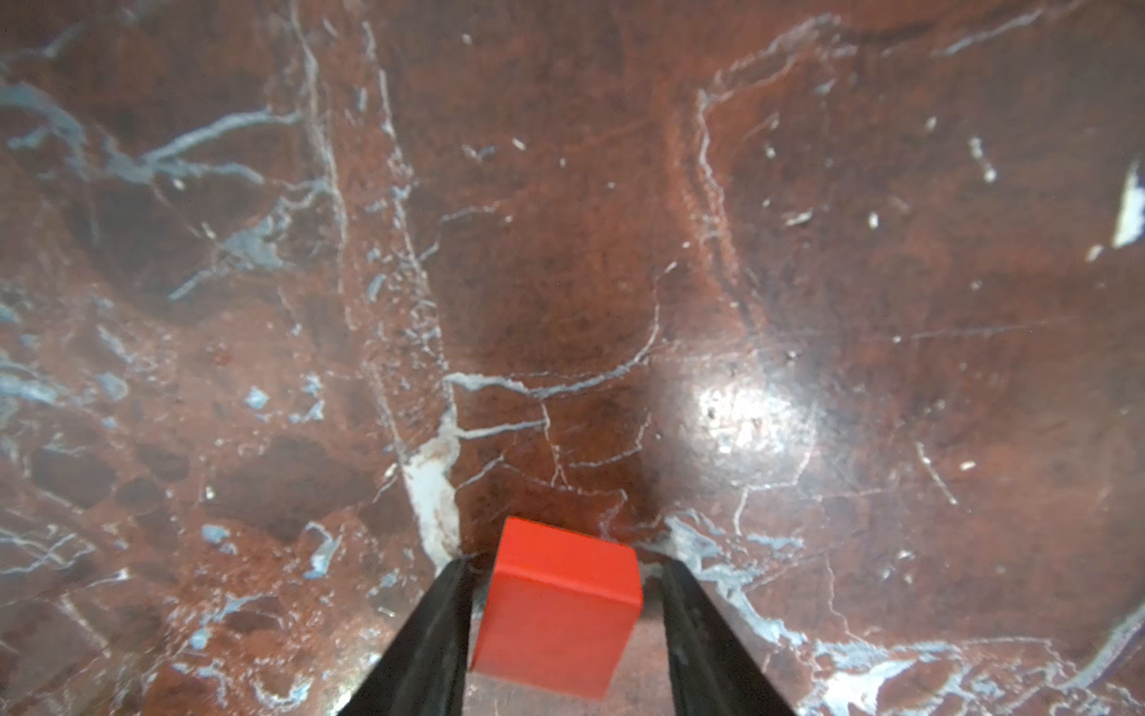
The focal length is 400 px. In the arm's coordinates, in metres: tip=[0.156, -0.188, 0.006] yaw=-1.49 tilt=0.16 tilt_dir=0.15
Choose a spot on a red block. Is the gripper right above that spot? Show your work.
Red block: at (558, 613)
Where the gripper would land: (566, 589)
Offset right in the picture ≈ -0.002 m
Offset up in the picture ≈ 0.006 m (measured parallel to the ground, though from here the point appears below the landing spot)
Picture right, in the arm's axes = (cos(yaw), sin(yaw)) = (cos(-1.49), sin(-1.49)) = (0.081, -0.997)
Picture up, in the arm's axes = (-sin(yaw), cos(yaw)) = (0.997, 0.081)
Move = offset right * picture right + offset up * picture up = -0.002 * (0.081, -0.997) + 0.006 * (0.997, 0.081) = (0.006, 0.002) m
New position = tip + move = (0.156, -0.188) + (0.006, 0.002) = (0.162, -0.186) m
Distance to move = sqrt(0.006^2 + 0.002^2) = 0.006 m
Lined up (within 0.02 m)? 0.006 < 0.02, so yes
